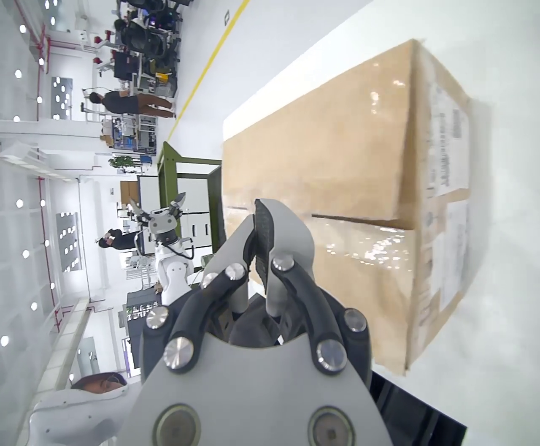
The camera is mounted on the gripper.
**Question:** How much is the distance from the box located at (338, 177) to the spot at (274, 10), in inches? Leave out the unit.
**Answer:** 75.7

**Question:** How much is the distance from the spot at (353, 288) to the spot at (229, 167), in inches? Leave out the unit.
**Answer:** 10.9

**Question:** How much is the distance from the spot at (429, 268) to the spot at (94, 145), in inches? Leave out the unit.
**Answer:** 270.2

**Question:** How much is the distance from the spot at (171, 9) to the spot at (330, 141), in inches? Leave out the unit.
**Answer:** 196.8

